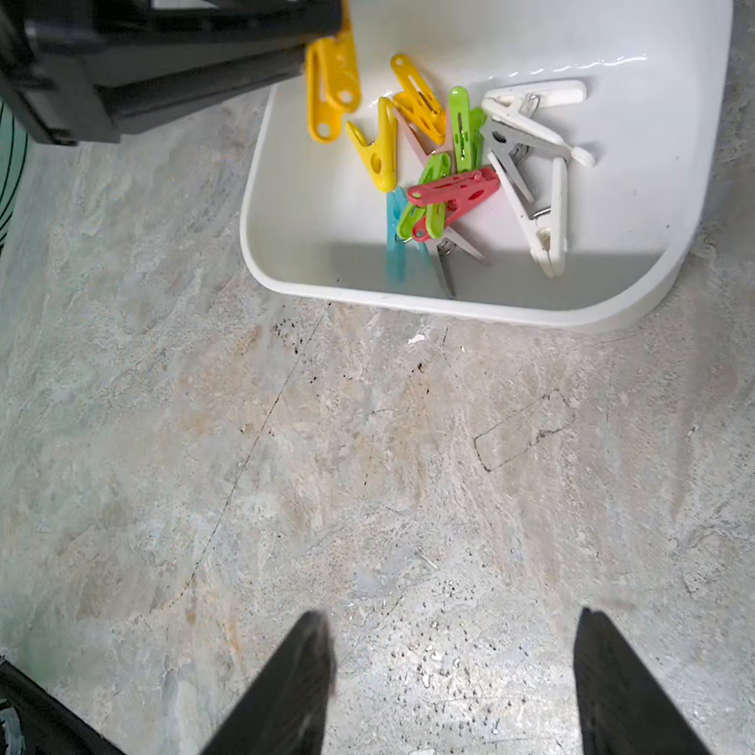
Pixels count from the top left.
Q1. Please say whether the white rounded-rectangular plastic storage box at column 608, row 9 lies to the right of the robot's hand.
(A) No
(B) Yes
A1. (B) Yes

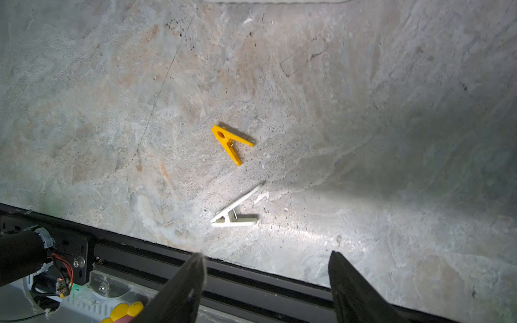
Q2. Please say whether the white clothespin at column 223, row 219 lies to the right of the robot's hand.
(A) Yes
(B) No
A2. (B) No

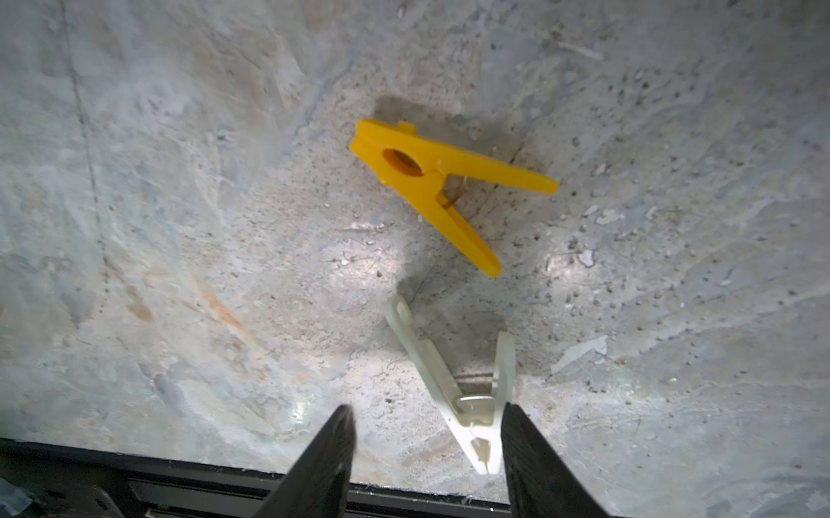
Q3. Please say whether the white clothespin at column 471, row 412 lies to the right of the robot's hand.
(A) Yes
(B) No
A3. (A) Yes

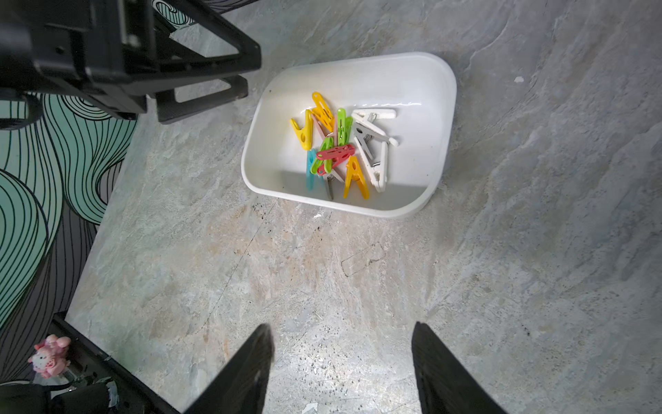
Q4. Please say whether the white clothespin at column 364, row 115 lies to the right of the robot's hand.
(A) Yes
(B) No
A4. (A) Yes

